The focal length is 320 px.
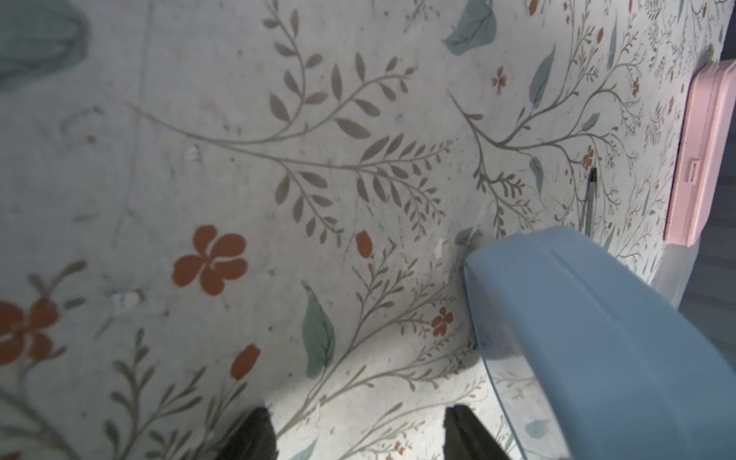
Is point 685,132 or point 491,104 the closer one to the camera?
point 491,104

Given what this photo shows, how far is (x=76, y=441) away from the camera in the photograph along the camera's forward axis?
2.45 inches

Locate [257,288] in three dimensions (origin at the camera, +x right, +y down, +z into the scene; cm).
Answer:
(-2.9, 1.5, 8.3)

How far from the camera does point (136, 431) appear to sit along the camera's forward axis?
0.069 metres

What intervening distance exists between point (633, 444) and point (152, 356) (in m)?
0.108

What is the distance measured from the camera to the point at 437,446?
16.0 centimetres

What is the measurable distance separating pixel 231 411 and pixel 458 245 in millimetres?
103

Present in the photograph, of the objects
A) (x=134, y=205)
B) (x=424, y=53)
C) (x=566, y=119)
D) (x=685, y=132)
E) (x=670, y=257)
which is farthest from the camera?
(x=670, y=257)

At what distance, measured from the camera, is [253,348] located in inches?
3.34

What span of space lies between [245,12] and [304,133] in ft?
0.090

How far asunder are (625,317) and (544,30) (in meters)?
0.130

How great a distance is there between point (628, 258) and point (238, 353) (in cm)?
40.4

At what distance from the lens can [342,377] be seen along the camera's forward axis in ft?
0.356

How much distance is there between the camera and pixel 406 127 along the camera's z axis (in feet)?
0.356

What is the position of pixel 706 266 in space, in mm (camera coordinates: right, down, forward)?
(507, 53, 500)

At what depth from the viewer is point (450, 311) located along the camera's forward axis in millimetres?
146

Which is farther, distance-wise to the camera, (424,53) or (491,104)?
(491,104)

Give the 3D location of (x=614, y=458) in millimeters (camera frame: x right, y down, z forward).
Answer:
(54, 47, 71)

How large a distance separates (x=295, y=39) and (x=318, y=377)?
9.1 cm

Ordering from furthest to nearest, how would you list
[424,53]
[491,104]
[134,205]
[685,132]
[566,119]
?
[685,132], [566,119], [491,104], [424,53], [134,205]

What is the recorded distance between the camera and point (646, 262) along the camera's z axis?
40.5cm

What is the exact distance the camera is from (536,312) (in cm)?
9.1

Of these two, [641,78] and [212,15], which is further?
[641,78]
